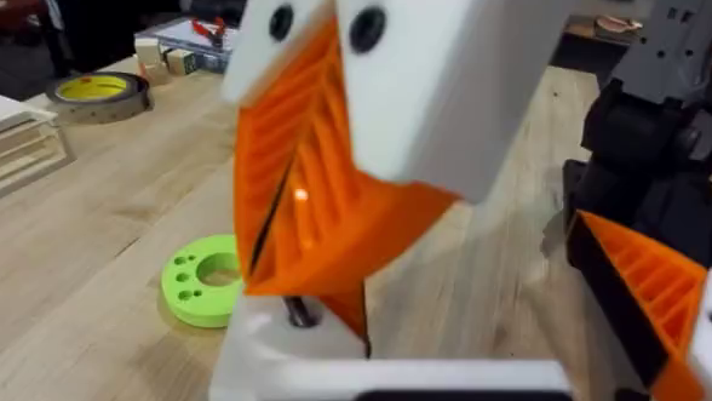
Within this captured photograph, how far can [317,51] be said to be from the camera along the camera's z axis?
136 mm

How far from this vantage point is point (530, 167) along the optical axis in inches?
21.74

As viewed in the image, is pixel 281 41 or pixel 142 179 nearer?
pixel 281 41

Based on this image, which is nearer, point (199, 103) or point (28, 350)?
point (28, 350)

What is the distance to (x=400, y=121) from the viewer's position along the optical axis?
0.095 m

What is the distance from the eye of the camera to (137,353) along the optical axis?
311 mm

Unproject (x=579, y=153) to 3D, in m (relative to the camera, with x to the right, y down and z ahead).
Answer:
(0.303, -0.064, 0.593)

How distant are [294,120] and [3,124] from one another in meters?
0.453

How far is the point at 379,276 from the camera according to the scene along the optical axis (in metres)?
0.385

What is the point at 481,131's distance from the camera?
104 mm

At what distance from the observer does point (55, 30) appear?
2.296 m

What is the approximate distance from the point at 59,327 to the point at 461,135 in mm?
345

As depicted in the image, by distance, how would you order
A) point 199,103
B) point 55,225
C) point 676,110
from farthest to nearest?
point 199,103, point 55,225, point 676,110

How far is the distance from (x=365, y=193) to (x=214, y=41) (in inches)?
27.55

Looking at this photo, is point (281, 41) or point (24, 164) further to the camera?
point (24, 164)

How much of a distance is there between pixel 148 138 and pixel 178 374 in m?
0.337

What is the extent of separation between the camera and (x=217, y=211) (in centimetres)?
44.2

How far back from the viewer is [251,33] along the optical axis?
0.154 metres

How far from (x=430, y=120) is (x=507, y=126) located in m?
0.028

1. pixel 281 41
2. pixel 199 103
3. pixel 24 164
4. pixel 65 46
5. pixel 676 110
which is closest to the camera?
pixel 281 41

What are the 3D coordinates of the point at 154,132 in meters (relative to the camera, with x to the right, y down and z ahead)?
(-0.250, -0.084, 0.554)

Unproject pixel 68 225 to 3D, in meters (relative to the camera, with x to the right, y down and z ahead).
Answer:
(-0.265, 0.024, 0.411)
